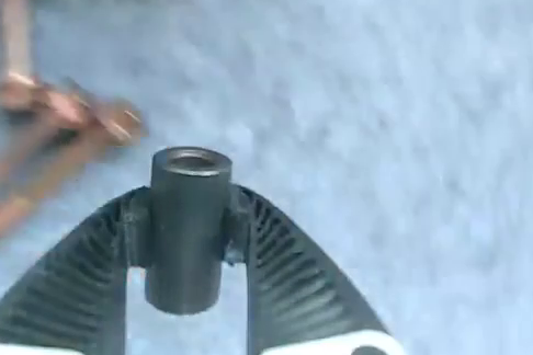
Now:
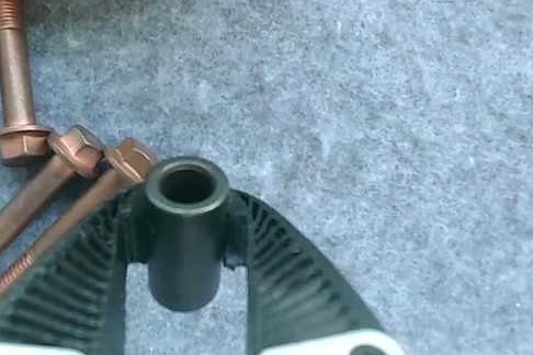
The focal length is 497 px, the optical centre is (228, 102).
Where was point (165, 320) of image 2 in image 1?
hidden
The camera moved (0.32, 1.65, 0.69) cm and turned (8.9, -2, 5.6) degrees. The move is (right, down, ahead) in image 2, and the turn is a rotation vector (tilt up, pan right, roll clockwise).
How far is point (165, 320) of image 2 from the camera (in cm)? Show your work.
In image 1: hidden, so can't triangulate
Estimated depth ≈ 15.6 cm
